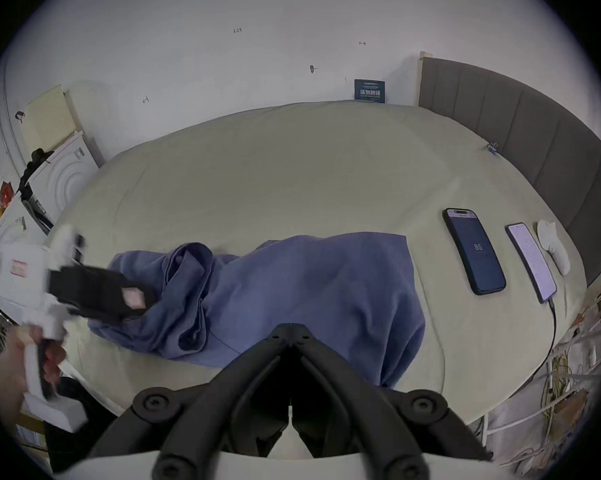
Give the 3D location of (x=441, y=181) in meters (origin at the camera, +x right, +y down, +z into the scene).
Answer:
(0.277, -0.113, 0.307)

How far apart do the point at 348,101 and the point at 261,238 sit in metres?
0.910

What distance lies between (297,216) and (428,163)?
0.323m

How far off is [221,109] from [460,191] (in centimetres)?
112.7

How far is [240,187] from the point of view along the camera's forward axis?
0.340 meters

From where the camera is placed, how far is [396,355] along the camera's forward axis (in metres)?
0.112

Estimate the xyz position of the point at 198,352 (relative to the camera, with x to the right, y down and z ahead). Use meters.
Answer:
(-0.095, 0.107, 0.147)

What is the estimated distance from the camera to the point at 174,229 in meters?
0.285

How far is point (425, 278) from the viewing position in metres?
0.202

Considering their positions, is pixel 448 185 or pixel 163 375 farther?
pixel 448 185

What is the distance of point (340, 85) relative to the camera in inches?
31.58

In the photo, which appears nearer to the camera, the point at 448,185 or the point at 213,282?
the point at 213,282

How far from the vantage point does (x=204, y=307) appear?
0.160 meters

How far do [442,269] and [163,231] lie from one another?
0.431m

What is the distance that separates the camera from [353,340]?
0.124m

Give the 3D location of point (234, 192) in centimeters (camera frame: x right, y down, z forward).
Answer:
(-11.9, -8.7, 33.2)

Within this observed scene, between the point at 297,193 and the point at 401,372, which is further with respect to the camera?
the point at 297,193

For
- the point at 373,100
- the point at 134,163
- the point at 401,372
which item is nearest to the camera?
the point at 401,372

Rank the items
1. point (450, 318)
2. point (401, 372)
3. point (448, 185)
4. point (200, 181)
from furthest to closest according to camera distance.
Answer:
point (200, 181) > point (448, 185) > point (450, 318) > point (401, 372)

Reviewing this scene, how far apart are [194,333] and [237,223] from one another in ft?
0.567

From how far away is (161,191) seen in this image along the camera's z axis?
37.3 centimetres

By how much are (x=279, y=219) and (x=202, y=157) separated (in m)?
0.360

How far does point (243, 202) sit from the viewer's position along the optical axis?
0.312 metres
